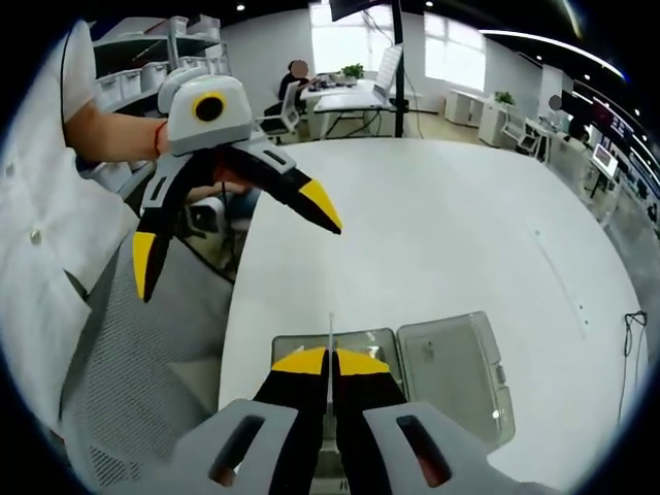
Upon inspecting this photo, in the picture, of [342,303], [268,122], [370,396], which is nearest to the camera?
[370,396]

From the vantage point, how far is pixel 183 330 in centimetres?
19.9

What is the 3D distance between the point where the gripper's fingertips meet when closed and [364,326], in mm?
120

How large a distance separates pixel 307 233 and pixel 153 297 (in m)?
0.24

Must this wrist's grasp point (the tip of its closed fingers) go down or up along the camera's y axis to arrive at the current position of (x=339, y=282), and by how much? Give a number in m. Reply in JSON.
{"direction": "up", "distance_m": 0.024}

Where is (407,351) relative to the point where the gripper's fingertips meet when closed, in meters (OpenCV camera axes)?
(0.070, 0.033, 0.060)

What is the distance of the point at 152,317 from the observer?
0.17 meters

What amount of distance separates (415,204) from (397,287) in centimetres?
18.9

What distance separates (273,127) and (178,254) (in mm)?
2175

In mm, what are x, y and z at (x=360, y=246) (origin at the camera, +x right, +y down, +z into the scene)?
(44, -8, 320)

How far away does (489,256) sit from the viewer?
287mm

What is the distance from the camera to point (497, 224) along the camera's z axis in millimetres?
335

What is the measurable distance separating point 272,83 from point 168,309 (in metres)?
4.03

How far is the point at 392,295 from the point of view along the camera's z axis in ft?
0.86

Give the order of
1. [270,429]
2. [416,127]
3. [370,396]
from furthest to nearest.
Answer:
1. [416,127]
2. [370,396]
3. [270,429]

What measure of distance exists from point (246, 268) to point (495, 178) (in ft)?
2.10

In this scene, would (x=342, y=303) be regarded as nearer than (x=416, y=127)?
Yes

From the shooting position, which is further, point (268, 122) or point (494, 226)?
point (268, 122)

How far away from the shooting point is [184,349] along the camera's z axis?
191mm

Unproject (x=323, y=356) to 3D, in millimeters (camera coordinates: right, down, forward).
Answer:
(-4, 51, 99)

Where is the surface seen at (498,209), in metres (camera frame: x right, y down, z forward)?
(0.362, -0.092, 0.363)

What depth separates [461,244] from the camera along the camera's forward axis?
307mm

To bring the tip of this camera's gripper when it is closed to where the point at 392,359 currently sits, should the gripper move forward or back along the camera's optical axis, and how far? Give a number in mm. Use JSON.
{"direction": "forward", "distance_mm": 57}

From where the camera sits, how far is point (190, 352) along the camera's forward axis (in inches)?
7.73

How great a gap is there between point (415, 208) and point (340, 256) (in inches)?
6.88

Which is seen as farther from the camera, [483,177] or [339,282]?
[483,177]

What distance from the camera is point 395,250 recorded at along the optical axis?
1.019ft
